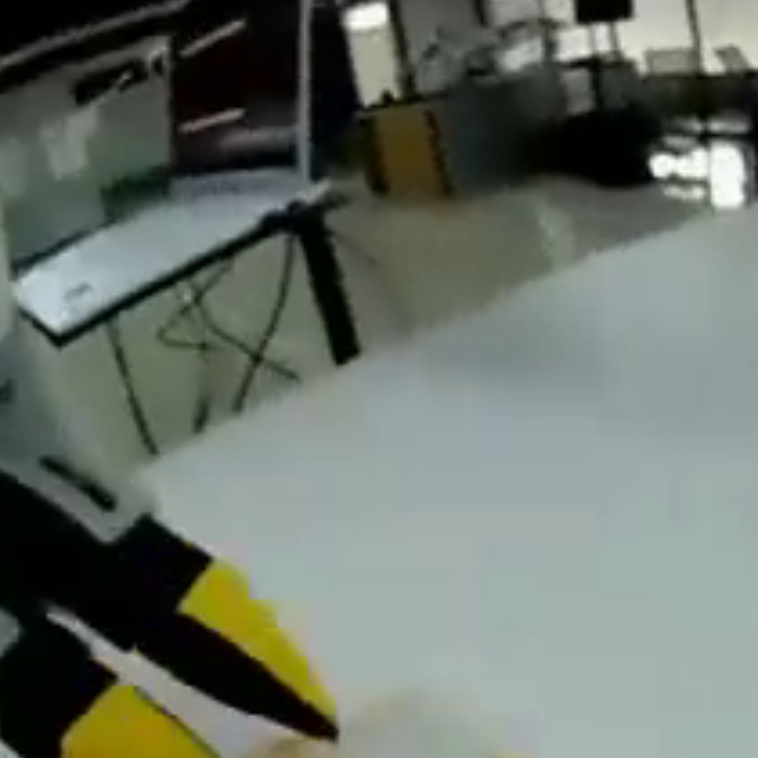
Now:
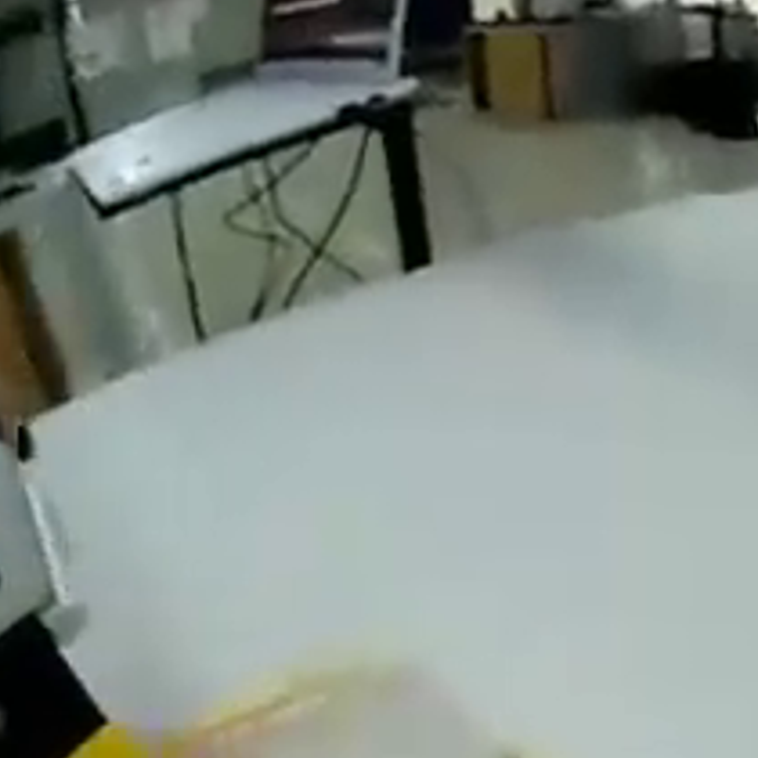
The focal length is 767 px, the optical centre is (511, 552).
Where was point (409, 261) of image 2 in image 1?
[339, 354]
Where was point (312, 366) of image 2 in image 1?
[276, 458]
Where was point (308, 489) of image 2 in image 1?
[297, 566]
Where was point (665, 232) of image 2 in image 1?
[585, 289]
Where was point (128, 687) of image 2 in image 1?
hidden
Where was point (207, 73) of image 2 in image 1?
[110, 188]
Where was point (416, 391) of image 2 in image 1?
[378, 467]
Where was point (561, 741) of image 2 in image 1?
[565, 739]
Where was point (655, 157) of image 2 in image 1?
[553, 217]
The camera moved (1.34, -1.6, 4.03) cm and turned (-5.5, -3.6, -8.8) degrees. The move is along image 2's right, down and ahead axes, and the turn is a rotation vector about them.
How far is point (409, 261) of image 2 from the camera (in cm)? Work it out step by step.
Match in image 1: (339, 354)
Lens distortion: too large to triangulate
Depth by eye ≈ 80.9 cm
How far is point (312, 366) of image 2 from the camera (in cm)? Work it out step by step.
Match in image 1: (276, 458)
Lens distortion: too large to triangulate
Depth by eye ≈ 48.1 cm
